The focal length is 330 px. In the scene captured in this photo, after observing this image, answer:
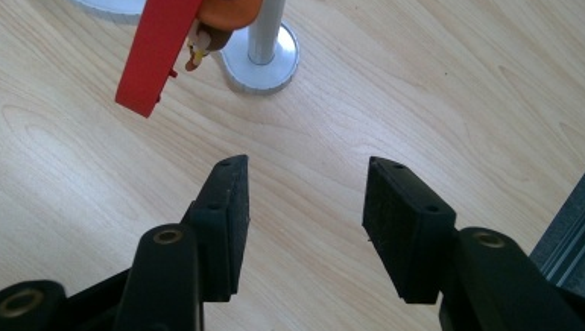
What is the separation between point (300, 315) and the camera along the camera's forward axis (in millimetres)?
255

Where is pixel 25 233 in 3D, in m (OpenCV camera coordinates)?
(-0.192, 0.048, 0.227)

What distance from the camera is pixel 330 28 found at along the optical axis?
0.896ft

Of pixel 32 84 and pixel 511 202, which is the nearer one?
pixel 32 84

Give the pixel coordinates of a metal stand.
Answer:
(263,53)

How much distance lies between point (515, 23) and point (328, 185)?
0.738 feet

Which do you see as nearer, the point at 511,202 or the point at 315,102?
the point at 315,102

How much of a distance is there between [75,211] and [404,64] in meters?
0.283

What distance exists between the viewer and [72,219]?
0.233m

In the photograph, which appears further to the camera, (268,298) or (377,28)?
(377,28)

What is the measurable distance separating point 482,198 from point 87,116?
324mm

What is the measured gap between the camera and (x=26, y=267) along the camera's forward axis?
22.6 cm

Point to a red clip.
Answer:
(157, 46)

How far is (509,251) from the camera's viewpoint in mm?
67

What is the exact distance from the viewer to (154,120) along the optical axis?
9.69 inches

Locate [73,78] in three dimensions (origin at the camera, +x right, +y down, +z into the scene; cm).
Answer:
(-16.2, -6.5, 23.9)

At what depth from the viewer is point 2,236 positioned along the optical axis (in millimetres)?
225

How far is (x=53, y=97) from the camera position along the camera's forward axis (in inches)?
9.28

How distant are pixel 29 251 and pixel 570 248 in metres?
1.499
